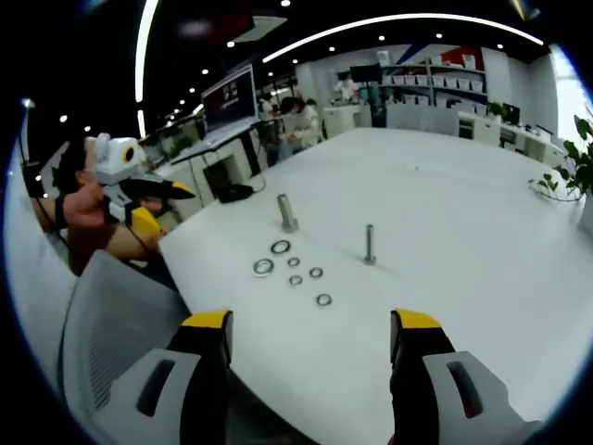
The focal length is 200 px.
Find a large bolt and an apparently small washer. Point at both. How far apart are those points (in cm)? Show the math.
Large bolt: pixel (289, 222), depth ≈ 34.9 cm
Apparently small washer: pixel (316, 273), depth ≈ 26.6 cm
Difference across the image ≈ 8.4 cm
Depth difference = 34.9 - 26.6 = 8.3 cm
Straight-line distance = sqrt(difference across the image^2 + depth difference^2) = sqrt(8.4^2 + 8.3^2) = 11.8 cm
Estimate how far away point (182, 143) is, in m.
2.751
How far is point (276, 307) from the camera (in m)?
0.233
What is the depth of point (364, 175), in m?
0.490
